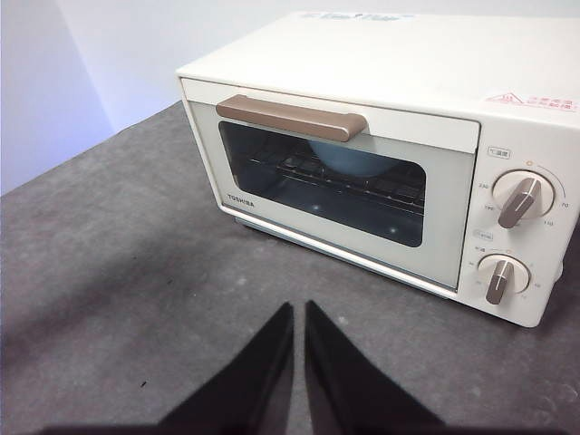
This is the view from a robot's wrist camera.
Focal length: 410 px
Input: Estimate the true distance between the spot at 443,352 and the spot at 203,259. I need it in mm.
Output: 282 millimetres
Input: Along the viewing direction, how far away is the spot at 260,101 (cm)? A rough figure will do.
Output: 36 centimetres
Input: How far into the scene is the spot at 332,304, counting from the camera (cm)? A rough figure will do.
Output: 41 centimetres
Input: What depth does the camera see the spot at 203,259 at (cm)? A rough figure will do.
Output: 49 centimetres
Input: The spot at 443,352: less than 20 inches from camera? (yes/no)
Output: yes
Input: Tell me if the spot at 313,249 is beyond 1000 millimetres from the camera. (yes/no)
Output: no
